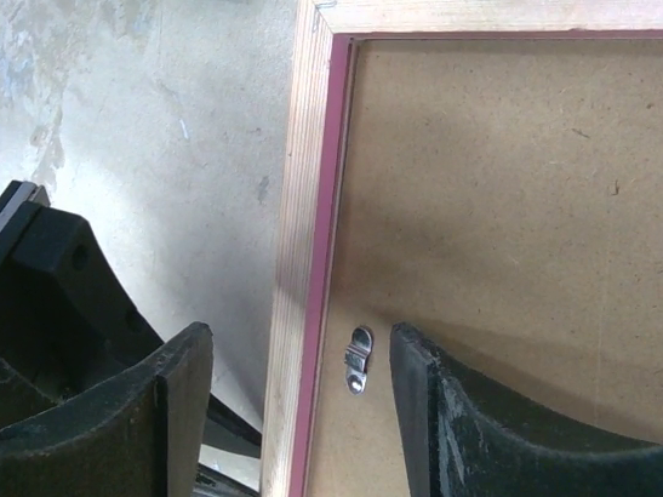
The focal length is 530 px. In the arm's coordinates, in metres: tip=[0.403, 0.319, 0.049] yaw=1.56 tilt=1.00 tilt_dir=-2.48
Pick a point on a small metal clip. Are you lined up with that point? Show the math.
Small metal clip: pixel (359, 350)
Where the gripper would land, going straight down: (359, 315)
Offset right in the picture ~ 0.001 m
Offset up in the picture ~ -0.012 m
Picture right, in the arm's axes = (cos(yaw), sin(yaw)) = (cos(1.56), sin(1.56)) = (0.011, 1.000)
Picture up, in the arm's axes = (-sin(yaw), cos(yaw)) = (-1.000, 0.011)
Move = offset right * picture right + offset up * picture up = 0.001 * (0.011, 1.000) + (-0.012) * (-1.000, 0.011) = (0.012, 0.001) m
New position = tip + move = (0.403, 0.319) + (0.012, 0.001) = (0.415, 0.320) m
Length of the move = sqrt(0.012**2 + 0.001**2) = 0.012 m
Lined up (within 0.02 m)? 0.012 < 0.02, so yes
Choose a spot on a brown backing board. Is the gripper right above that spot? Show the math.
Brown backing board: pixel (573, 221)
Where the gripper would land, going straight down: (359, 315)
Offset right in the picture ~ 0.061 m
Offset up in the picture ~ 0.033 m
Picture right, in the arm's axes = (cos(yaw), sin(yaw)) = (cos(1.56), sin(1.56)) = (0.011, 1.000)
Picture up, in the arm's axes = (-sin(yaw), cos(yaw)) = (-1.000, 0.011)
Move = offset right * picture right + offset up * picture up = 0.061 * (0.011, 1.000) + 0.033 * (-1.000, 0.011) = (-0.032, 0.061) m
New position = tip + move = (0.403, 0.319) + (-0.032, 0.061) = (0.371, 0.380) m
Length of the move = sqrt((-0.032)**2 + 0.061**2) = 0.069 m
Lined up (within 0.02 m)? 0.069 >= 0.02, so no
